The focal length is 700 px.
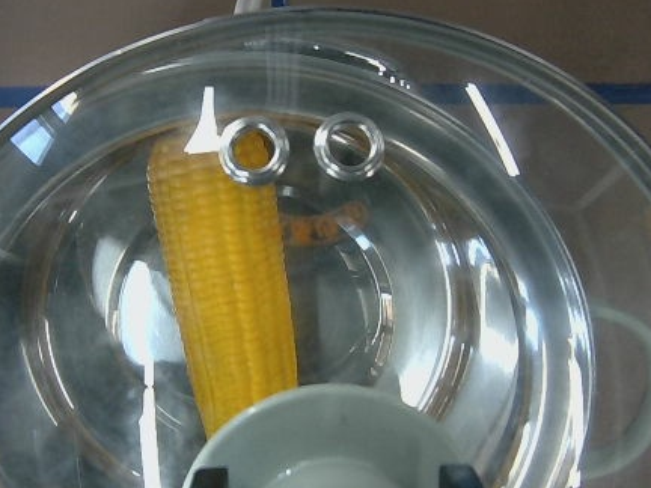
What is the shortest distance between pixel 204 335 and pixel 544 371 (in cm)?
12.6

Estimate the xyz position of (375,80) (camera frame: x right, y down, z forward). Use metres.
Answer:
(0.016, -0.051, 0.217)

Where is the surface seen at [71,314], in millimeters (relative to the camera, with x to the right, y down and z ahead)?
(-107, 30, 289)

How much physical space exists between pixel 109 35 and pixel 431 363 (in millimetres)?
214

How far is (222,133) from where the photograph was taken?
0.227m

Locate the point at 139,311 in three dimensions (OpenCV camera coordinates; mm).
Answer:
(-83, 30, 305)

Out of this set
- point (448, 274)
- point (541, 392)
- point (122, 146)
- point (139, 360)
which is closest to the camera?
point (122, 146)

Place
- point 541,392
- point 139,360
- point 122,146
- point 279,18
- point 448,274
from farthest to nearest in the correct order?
point 139,360 > point 448,274 > point 541,392 > point 122,146 > point 279,18

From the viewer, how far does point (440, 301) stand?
29.1 centimetres

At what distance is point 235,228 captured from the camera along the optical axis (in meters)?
0.257

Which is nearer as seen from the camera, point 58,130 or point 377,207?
point 58,130

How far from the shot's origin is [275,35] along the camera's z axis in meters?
0.199

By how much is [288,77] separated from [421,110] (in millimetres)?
43

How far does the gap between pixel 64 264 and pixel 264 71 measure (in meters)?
0.124

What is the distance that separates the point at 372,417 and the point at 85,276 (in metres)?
0.173

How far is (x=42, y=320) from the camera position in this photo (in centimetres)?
27.6

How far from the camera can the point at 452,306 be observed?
0.939 feet

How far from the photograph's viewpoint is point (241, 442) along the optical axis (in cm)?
15.7

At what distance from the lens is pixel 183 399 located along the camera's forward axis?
30.0 cm

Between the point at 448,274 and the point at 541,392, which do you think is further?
the point at 448,274

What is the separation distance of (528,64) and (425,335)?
14.0 cm

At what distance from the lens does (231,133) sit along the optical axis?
22.7 cm

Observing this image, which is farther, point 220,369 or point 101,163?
point 220,369
